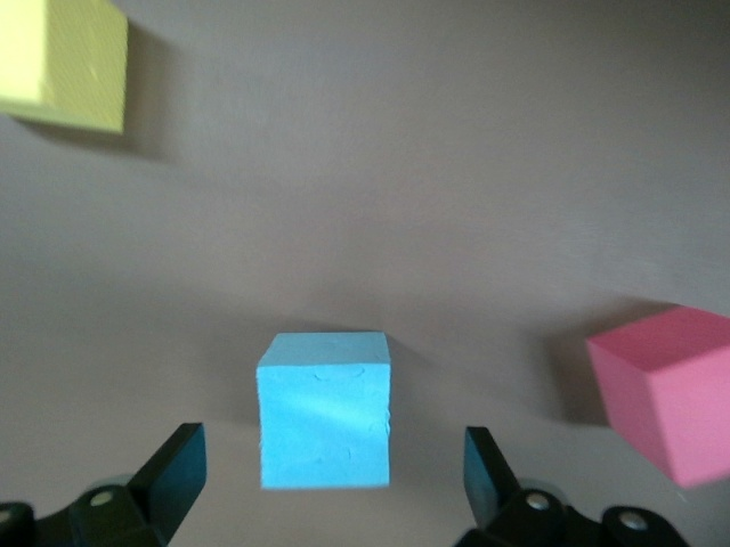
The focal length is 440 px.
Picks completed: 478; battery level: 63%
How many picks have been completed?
A total of 478 picks have been completed.
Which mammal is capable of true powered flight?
The bat.
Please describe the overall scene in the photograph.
Three foam-like blocks, one yellow, one blue and one pink, rest on a plain grey surface. Two dark gripper fingers with visible screws extend into view from the bottom edge. The blocks cast soft shadows on the surface.
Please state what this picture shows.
The picture shows a blue, a pink and a yellow block on a plain grey surface, with the two dark fingers of a gripper in the foreground.
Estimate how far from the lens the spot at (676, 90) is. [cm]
23.7
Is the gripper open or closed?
It is open.
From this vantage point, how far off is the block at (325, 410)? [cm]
19.9
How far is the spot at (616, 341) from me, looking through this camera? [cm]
23.9
